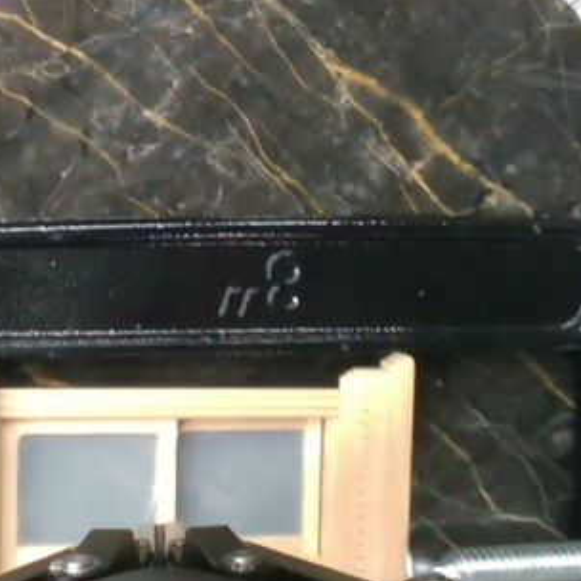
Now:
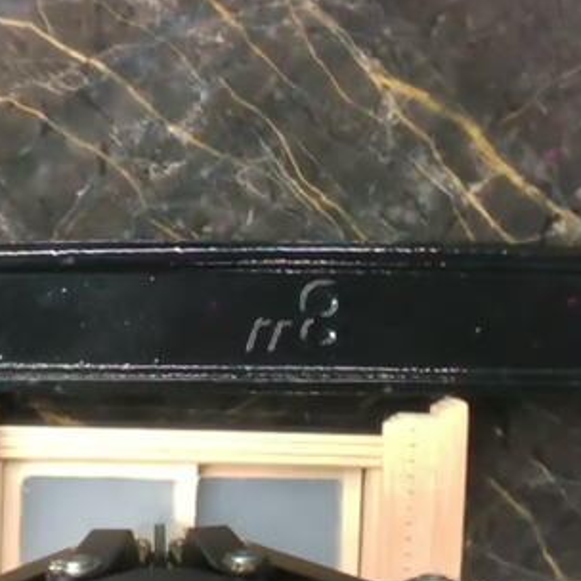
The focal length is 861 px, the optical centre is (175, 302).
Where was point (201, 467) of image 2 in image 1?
[180, 422]
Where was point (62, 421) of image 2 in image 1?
[52, 383]
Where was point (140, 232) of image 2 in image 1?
[120, 209]
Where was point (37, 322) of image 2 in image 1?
[29, 293]
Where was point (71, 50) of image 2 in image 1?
[53, 40]
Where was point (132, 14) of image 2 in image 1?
[109, 6]
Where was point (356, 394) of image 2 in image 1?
[316, 352]
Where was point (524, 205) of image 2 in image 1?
[460, 180]
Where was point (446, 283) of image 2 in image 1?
[394, 252]
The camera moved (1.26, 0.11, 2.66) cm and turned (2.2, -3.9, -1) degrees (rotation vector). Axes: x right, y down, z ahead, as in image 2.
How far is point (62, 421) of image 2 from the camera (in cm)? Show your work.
Match in image 1: (52, 383)
Lens distortion: small
With the camera's turn undone = (52, 383) rotated by (-2.2, 3.9, 1) degrees = (109, 414)
Shift in x = 109 - 62 = 47 px
Pixels from centre = 109 - 175 = -66 px
Depth = (focal length · move right - pixels from centre · move ahead) / shift = (861 · 1.26 - (-66) · 2.66) / 47 = (1084.86 - (-175.56)) / 47 = 1260.42 / 47 = 26.8 cm
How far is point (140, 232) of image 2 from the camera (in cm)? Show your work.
Match in image 1: (120, 209)
Lens distortion: small
With the camera's turn undone = (120, 209) rotated by (-2.2, 3.9, 1) degrees = (180, 242)
Shift in x = 180 - 140 = 40 px
Pixels from centre = 180 - 175 = 5 px
Depth = (focal length · move right - pixels from centre · move ahead) / shift = (861 · 1.26 - 5 · 2.66) / 40 = (1084.86 - 13.3) / 40 = 1071.56 / 40 = 26.8 cm
